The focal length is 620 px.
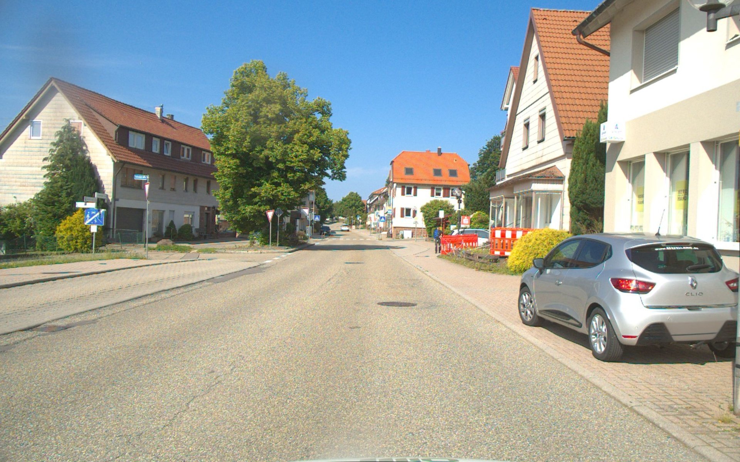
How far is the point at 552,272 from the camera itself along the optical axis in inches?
356

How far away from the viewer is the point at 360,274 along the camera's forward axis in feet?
69.1

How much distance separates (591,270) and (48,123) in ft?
149

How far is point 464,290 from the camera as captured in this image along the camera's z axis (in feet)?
50.7

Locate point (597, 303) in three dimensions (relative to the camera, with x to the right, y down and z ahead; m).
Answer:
(2.70, 0.88, 7.57)

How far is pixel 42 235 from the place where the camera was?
41.1 meters

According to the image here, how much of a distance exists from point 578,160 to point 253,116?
27417mm

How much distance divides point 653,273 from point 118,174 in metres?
43.1

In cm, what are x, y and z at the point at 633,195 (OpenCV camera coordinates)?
(657, -77, 1592)

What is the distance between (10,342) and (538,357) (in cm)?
682

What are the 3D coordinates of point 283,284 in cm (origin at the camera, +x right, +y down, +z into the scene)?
(-254, 150, 1695)

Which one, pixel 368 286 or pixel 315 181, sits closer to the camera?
pixel 368 286

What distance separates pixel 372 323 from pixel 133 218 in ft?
134

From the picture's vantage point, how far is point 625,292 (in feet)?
22.9

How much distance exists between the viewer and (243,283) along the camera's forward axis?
17275 millimetres

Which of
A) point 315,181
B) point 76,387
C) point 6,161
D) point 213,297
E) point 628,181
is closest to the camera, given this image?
point 76,387

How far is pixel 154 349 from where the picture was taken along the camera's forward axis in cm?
788

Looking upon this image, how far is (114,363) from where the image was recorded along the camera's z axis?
7.00 metres

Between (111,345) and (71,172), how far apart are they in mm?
40259

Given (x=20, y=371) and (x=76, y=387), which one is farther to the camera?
(x=20, y=371)

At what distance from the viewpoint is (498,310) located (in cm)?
1169

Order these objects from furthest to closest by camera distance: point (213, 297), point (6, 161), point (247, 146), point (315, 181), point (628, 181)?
point (6, 161) → point (315, 181) → point (247, 146) → point (628, 181) → point (213, 297)

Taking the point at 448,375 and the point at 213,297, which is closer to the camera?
the point at 448,375
